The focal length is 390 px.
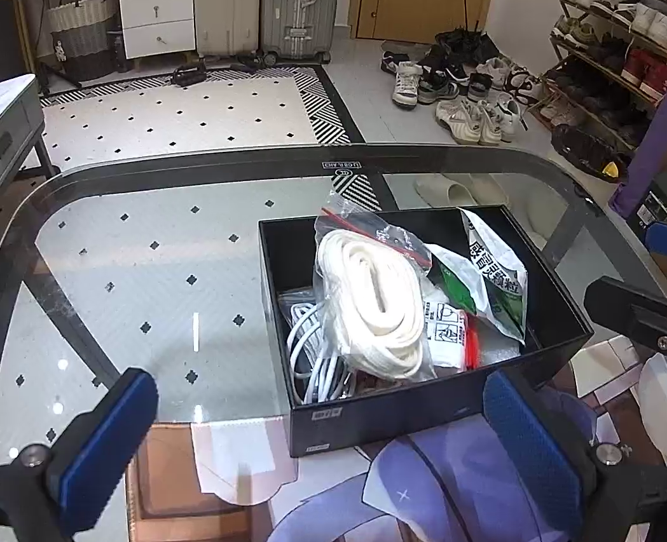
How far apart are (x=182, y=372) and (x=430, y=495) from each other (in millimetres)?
174

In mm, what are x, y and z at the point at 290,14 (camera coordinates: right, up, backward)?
(-185, 1133, -1450)

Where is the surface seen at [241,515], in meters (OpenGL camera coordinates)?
(-0.048, -0.132, -0.176)

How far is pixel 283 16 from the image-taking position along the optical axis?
1.456 meters

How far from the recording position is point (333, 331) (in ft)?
0.555

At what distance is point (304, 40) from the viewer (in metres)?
1.567

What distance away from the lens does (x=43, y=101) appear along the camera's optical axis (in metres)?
1.343

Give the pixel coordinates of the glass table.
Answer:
[171, 241]

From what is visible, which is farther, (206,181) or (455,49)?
(455,49)

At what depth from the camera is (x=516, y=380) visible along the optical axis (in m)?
0.097

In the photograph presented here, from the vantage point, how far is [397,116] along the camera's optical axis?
1.393 meters

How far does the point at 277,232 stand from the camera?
0.226m

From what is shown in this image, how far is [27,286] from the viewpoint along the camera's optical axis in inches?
10.96

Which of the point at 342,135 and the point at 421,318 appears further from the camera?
the point at 342,135

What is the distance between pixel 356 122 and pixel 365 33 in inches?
45.46

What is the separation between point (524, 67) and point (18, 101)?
2.188 meters

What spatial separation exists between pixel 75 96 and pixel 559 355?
1.938m
